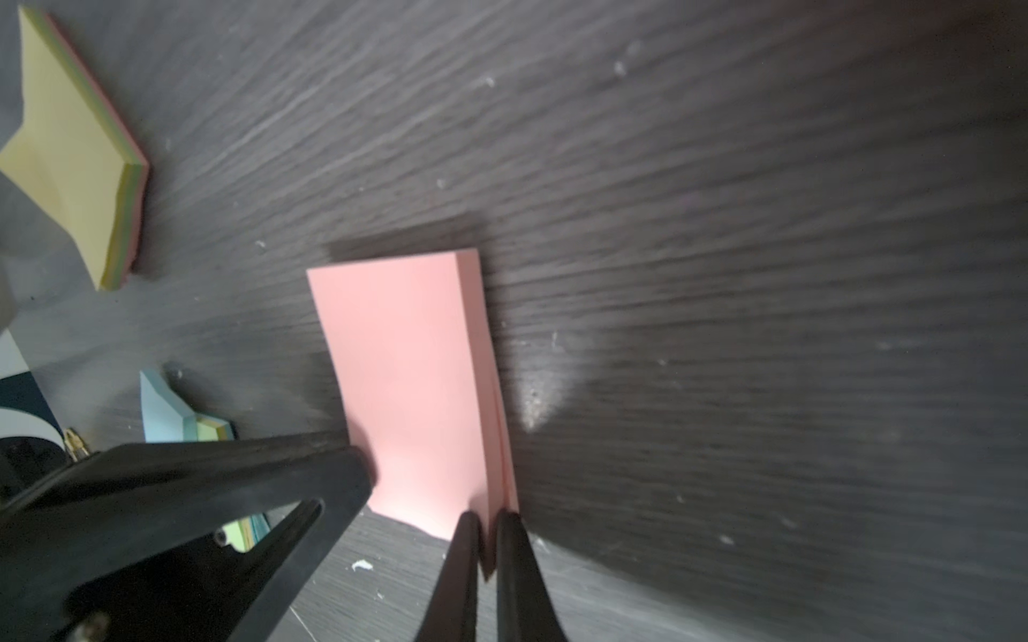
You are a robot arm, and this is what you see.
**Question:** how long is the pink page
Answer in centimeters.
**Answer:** approx. 7.4 cm

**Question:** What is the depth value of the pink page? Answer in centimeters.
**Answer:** approx. 8.5 cm

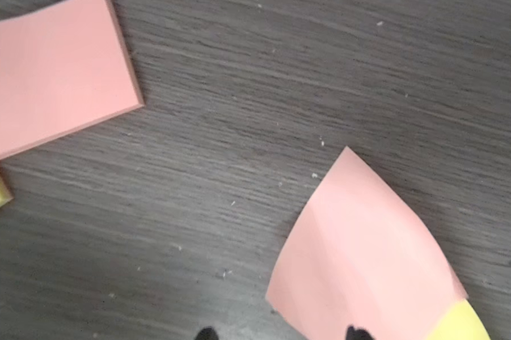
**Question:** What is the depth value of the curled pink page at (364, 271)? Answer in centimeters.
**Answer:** approx. 17.2 cm

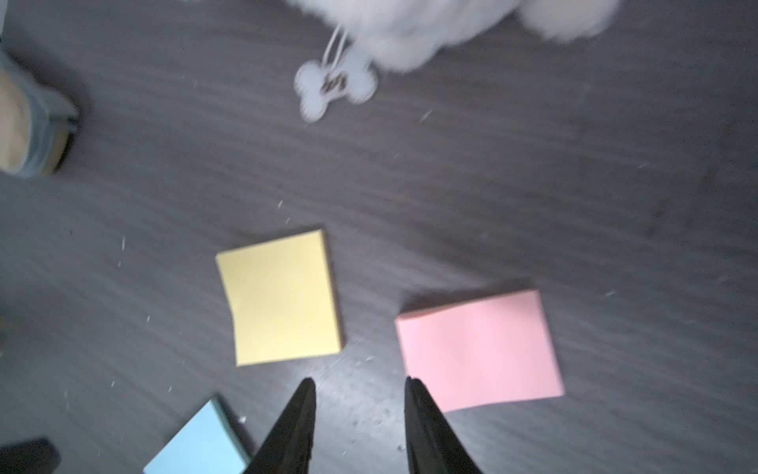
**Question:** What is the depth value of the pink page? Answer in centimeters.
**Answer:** approx. 14.1 cm

